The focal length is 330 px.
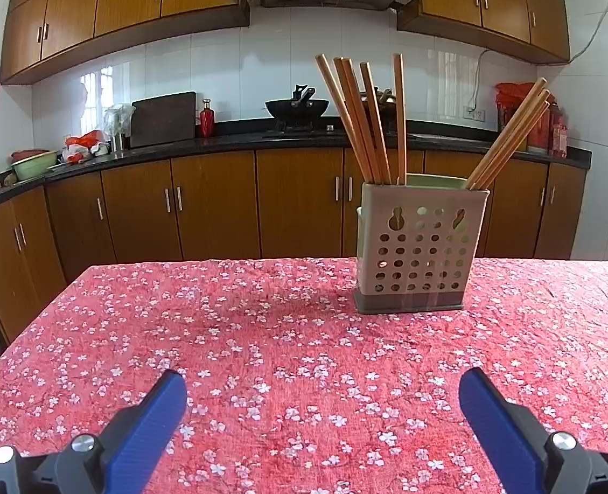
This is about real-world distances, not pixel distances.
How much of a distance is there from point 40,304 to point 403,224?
1.72 meters

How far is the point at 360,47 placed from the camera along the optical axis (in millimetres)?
1706

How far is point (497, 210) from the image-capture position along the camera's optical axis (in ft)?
4.96

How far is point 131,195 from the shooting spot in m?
1.38

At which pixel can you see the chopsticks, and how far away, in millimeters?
(369,124), 260 millimeters

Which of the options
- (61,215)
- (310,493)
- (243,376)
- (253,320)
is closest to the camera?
(310,493)

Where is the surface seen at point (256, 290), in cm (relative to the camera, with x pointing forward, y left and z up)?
(40.3, 5.9, -5.3)

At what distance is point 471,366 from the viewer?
10.12 inches

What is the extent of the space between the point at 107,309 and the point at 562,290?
0.64 meters

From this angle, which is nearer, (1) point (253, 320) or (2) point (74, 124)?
(1) point (253, 320)

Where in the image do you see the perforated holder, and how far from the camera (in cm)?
[420,248], 32.3 cm

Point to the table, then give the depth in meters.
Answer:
(272, 415), 0.222 meters

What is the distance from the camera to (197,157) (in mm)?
1346

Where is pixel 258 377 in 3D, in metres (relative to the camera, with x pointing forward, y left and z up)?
(0.261, 0.039, -0.108)

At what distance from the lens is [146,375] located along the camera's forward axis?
259 mm

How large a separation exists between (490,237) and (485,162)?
1.52 metres

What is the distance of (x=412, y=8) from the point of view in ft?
4.57

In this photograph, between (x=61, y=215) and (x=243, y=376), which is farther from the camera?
(x=61, y=215)

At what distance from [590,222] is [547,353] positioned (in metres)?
1.91

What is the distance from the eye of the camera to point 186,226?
57.11 inches
